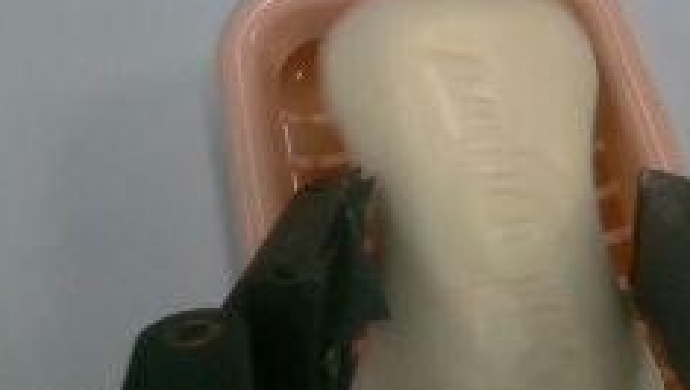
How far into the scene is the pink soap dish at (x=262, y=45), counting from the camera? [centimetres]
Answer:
About 13.1 centimetres
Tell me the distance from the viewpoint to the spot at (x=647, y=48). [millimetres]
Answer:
About 157 millimetres
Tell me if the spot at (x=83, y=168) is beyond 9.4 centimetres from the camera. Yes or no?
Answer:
Yes
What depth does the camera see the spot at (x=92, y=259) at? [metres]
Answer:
About 0.147 metres
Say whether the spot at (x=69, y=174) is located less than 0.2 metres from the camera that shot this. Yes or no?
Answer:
Yes
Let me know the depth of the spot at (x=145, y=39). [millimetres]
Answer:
About 159 millimetres
